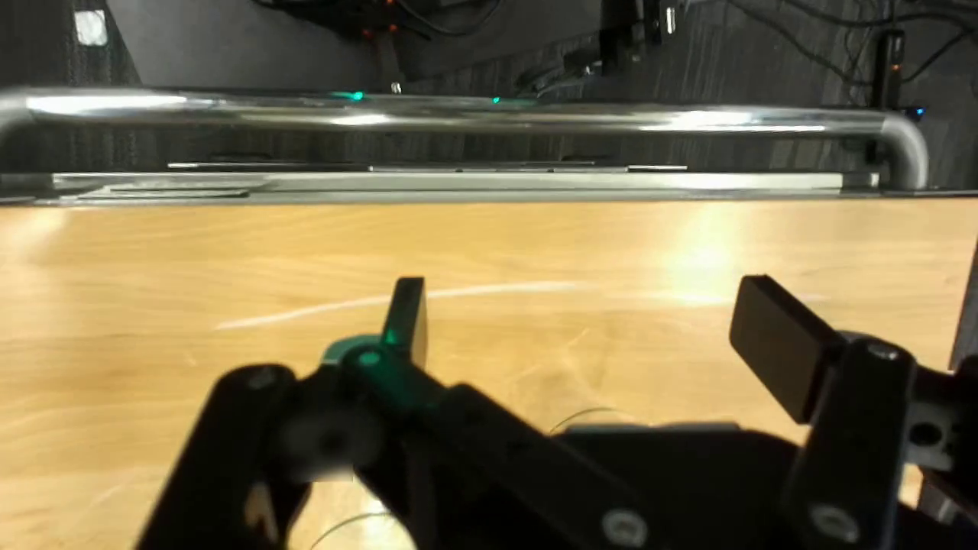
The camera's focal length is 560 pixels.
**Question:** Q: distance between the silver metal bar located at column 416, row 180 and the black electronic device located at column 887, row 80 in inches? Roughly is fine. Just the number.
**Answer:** 58

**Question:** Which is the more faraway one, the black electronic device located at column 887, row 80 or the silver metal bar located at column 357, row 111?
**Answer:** black electronic device

